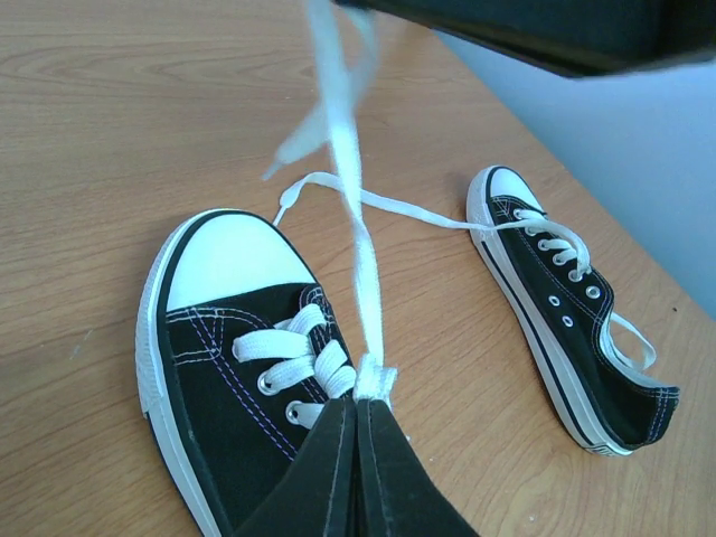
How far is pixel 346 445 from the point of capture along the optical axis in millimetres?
74

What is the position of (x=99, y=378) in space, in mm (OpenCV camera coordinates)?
(-105, 44, 179)

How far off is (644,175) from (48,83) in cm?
68.8

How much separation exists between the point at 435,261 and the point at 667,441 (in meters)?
0.236

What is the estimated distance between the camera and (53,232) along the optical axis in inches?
8.08

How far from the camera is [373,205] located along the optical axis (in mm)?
339

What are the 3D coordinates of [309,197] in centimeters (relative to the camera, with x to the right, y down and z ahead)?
(-3.1, -5.2, 30.9)

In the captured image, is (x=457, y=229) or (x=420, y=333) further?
(x=457, y=229)

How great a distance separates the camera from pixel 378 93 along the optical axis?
46.2 centimetres

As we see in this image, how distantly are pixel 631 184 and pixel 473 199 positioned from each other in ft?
1.254

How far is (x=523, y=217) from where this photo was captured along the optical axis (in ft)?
1.184

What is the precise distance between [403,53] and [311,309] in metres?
0.495

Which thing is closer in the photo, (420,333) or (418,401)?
(418,401)

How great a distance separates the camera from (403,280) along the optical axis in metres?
0.305

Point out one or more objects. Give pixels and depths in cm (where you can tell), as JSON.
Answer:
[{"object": "white lace", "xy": [355, 225]}, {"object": "pale wall", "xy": [639, 145], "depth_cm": 60.6}]

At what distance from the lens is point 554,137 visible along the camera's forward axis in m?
0.676

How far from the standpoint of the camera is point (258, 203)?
0.925 feet

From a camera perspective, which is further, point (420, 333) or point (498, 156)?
point (498, 156)
